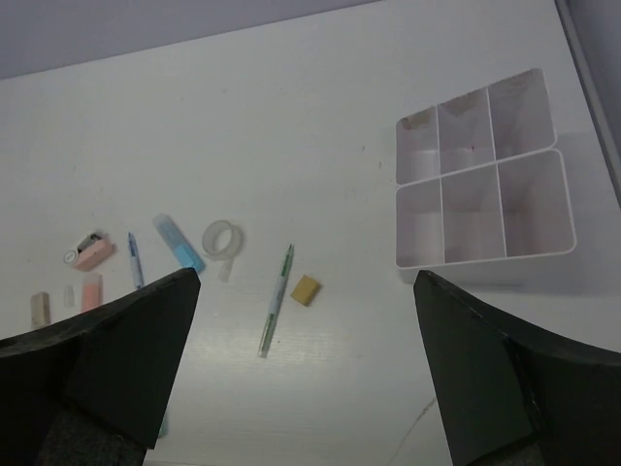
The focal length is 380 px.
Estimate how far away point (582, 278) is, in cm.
40.7
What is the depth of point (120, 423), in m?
0.094
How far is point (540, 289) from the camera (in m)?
0.412
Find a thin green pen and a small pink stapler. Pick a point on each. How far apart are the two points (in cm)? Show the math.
Thin green pen: at (278, 291), depth ~ 48.1 cm
Small pink stapler: at (91, 251), depth ~ 55.2 cm
Difference across the image ~ 28.6 cm
Depth difference = 55.2 - 48.1 = 7.1 cm
Straight-line distance = sqrt(difference across the image**2 + depth difference**2) = sqrt(28.6**2 + 7.1**2) = 29.5 cm
